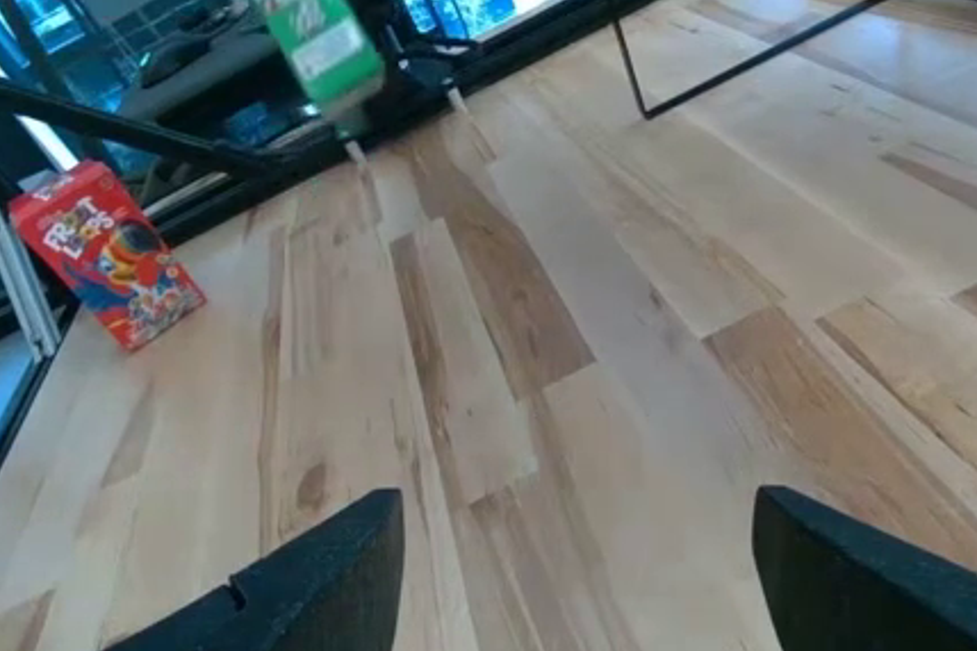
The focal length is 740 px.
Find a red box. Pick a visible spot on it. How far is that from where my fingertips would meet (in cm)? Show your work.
Where the fingertips would meet: pixel (588, 514), depth ≈ 10.9 cm
Red box: pixel (80, 221), depth ≈ 52.5 cm
Ahead = object depth - fingertip depth = 52.5 - 10.9 = 41.6 cm
Right of the fingertips ≈ -32.3 cm
Down from the fingertips ≈ -13.8 cm
Straight-line distance = √(ahead² + right² + down²) = √(41.6² + (-32.3)² + (-13.8)²) = 54.4 cm
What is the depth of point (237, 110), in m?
1.019
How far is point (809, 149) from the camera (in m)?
0.412
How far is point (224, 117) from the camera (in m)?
1.016
